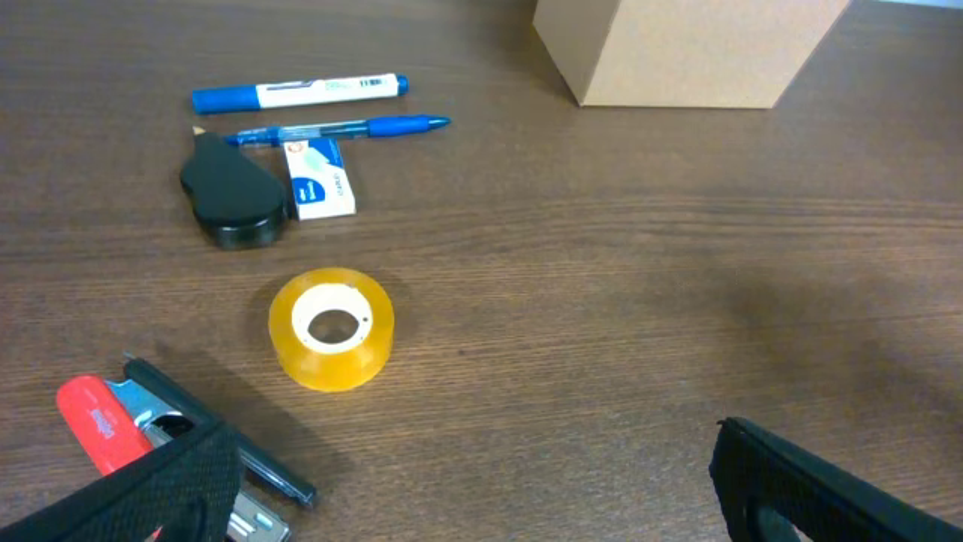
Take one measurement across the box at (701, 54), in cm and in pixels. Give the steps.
Real span ≈ 20.8 cm
Opposite edges: (551, 54), (808, 54)
Span in the image = 808 - 551 = 257 px
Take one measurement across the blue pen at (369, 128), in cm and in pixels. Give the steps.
Real span ≈ 14.0 cm
Opposite edges: (226, 139), (449, 122)
Span in the image = sqrt((449 - 226)^2 + (139 - 122)^2) = 224 px
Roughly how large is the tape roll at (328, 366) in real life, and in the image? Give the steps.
Real span ≈ 5.3 cm
Opposite edges: (270, 329), (393, 329)
Span in the image = 393 - 270 = 123 px
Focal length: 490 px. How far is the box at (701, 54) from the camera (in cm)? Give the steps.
Distance = focal length * real span / span in the image = 490 * 20.8 / 257 = 39.7 cm
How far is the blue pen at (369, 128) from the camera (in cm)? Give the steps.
Distance = focal length * real span / span in the image = 490 * 14.0 / 224 = 30.6 cm
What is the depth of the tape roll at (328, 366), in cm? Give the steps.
Distance = focal length * real span / span in the image = 490 * 5.3 / 123 = 21.1 cm
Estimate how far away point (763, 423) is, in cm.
24.3
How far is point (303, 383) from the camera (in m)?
0.213
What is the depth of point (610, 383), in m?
0.243
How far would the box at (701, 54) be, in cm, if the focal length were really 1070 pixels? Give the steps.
Distance = focal length * real span / span in the image = 1070 * 20.8 / 257 = 86.6 cm
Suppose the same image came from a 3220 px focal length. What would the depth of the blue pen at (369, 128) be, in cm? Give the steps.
Distance = focal length * real span / span in the image = 3220 * 14.0 / 224 = 201.2 cm
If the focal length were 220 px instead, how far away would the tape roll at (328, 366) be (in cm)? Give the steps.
Distance = focal length * real span / span in the image = 220 * 5.3 / 123 = 9.5 cm
